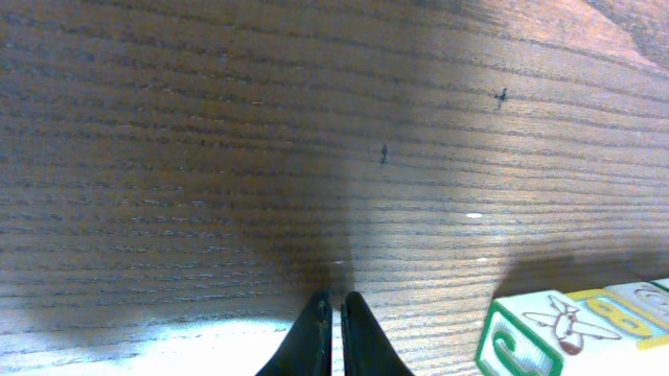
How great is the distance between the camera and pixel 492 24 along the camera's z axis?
87 millimetres

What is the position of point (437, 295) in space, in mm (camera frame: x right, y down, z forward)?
(33, 35, 111)

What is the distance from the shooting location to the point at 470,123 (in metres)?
0.094

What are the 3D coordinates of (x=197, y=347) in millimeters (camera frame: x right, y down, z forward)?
(-36, 41, 87)

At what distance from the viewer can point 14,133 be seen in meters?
0.061

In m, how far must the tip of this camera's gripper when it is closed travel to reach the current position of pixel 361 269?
0.013

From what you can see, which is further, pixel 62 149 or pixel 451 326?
pixel 451 326

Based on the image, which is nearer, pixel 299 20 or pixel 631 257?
pixel 299 20

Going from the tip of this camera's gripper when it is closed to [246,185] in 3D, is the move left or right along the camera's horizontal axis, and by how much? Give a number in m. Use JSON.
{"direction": "left", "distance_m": 0.020}

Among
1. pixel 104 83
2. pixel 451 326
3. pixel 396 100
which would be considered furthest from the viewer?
pixel 451 326

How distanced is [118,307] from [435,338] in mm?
97

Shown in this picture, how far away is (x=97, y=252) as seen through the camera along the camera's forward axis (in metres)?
0.072

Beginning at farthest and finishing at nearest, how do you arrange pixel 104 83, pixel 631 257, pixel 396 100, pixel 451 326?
pixel 631 257 → pixel 451 326 → pixel 396 100 → pixel 104 83

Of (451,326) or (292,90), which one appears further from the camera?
(451,326)

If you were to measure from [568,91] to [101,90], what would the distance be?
12.2cm

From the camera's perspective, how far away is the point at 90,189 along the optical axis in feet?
0.223

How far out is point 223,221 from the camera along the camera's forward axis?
0.261ft

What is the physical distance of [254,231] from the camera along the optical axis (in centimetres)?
8.3

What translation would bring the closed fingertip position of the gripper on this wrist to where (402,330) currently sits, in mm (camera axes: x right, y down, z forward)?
(23, 13, 15)

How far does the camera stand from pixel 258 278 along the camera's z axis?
0.286 feet

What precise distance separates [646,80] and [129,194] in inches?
6.24

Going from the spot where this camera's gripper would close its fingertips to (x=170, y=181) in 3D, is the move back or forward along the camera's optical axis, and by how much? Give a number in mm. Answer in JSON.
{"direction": "back", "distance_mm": 22}

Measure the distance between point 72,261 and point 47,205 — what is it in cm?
1.3

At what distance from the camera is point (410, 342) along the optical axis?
4.46 inches

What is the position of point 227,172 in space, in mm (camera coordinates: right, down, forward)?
(-25, -4, 76)

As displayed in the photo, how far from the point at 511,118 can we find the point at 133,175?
0.099 m
